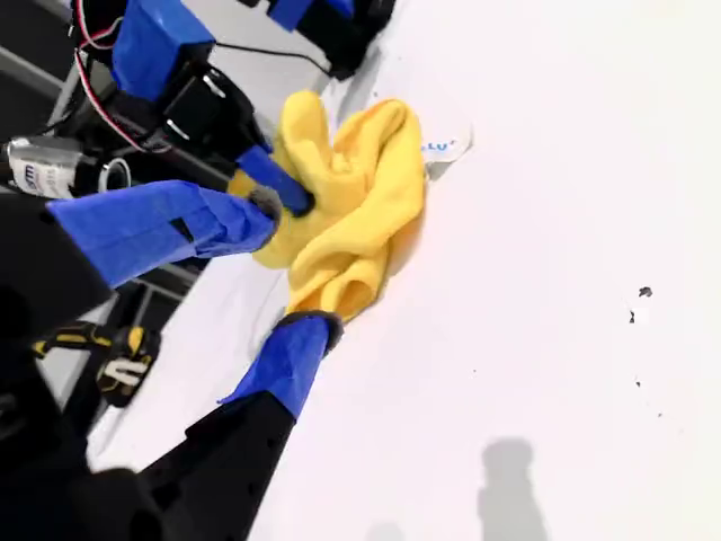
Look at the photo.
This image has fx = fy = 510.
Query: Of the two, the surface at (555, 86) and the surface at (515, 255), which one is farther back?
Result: The surface at (555, 86).
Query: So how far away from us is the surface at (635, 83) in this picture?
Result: About 0.200 metres.
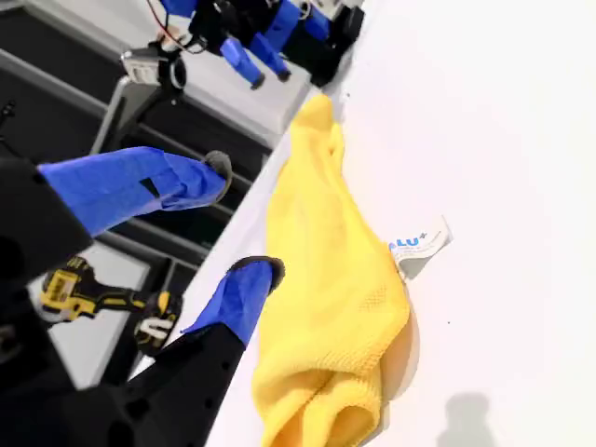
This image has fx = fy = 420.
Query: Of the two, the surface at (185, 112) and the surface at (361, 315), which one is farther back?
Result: The surface at (185, 112).
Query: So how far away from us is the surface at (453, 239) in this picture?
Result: About 0.207 metres.
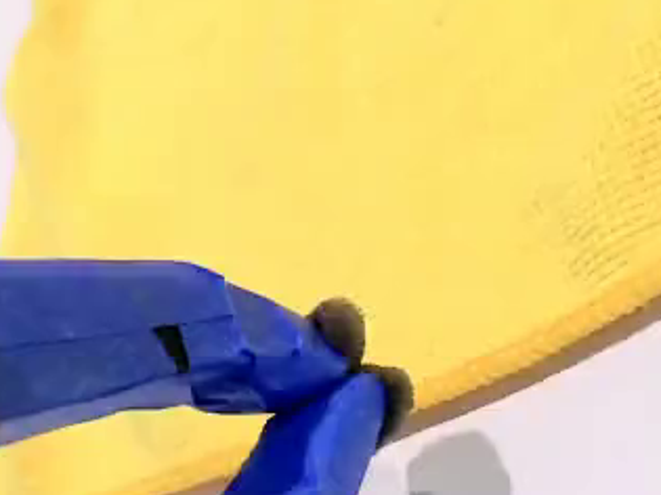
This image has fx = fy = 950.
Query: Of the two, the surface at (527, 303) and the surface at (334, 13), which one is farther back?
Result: The surface at (334, 13).
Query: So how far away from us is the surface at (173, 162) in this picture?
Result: About 0.264 metres.
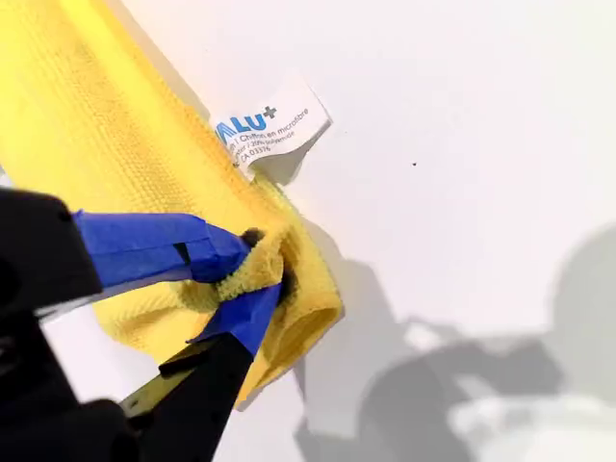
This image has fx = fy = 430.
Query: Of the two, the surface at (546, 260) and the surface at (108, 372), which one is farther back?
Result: The surface at (108, 372).
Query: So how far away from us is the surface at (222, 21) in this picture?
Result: About 0.160 metres.
